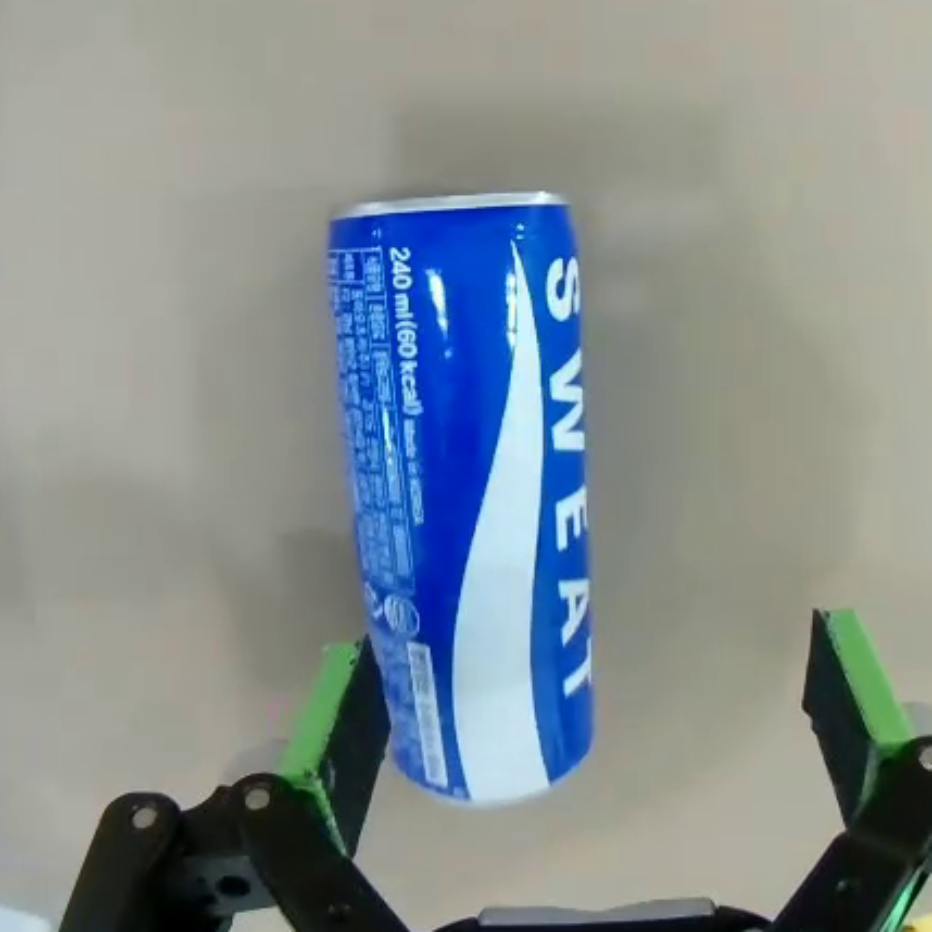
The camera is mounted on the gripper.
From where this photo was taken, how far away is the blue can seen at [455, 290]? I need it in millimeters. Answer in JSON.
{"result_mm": 137}
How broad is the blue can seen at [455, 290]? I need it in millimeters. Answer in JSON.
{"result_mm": 47}
